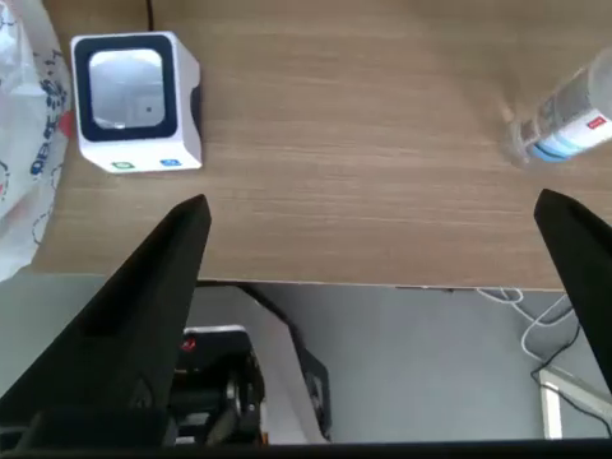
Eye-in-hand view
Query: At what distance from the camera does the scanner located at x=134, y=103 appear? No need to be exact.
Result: 0.37m.
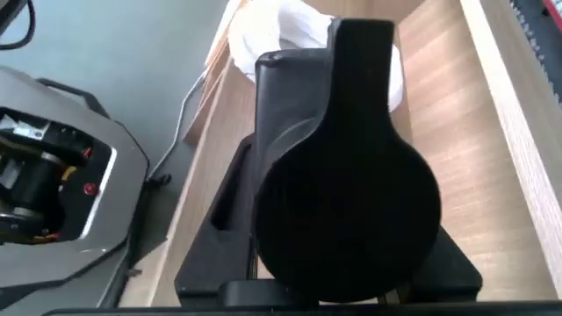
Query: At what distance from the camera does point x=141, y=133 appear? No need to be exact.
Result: 1.09m.
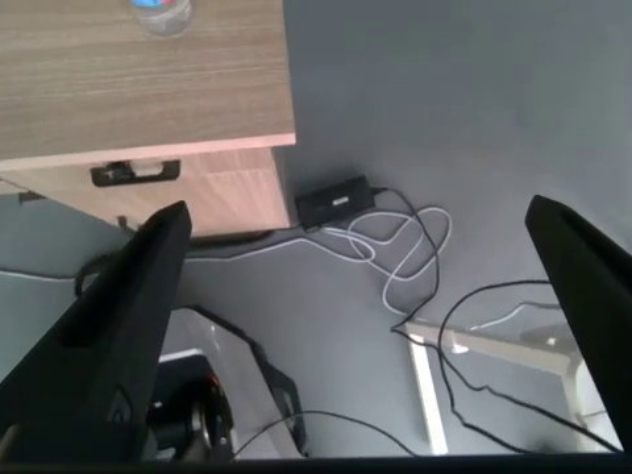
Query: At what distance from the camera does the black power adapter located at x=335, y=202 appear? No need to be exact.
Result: 1.21m.
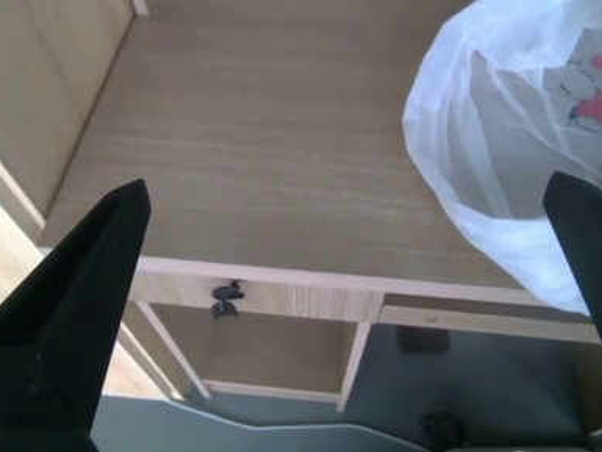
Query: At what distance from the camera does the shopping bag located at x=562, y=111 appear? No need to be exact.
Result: 0.54m.
